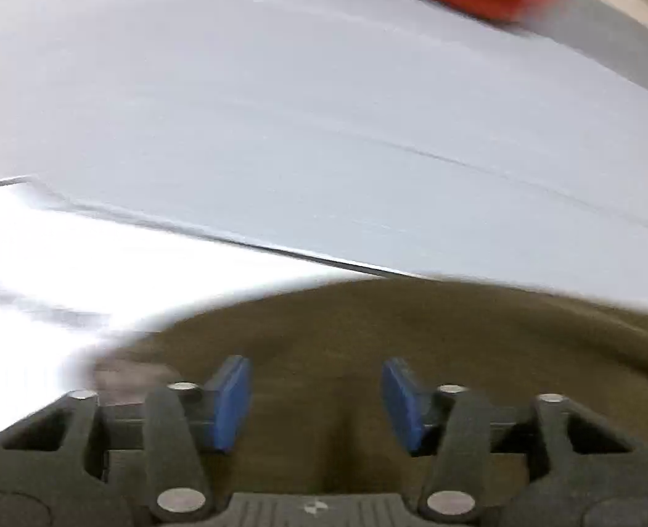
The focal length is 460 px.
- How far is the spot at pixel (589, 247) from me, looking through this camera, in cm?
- The spot at pixel (589, 247) sits about 35.2 cm away.
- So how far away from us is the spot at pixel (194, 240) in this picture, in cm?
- Looks like 26.8 cm.
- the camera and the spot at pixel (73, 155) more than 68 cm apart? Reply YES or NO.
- NO
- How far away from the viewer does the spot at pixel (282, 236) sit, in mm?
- The spot at pixel (282, 236) sits about 285 mm away.
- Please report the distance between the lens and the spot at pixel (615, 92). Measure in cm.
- Close to 56.4 cm.
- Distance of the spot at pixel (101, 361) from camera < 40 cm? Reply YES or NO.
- YES
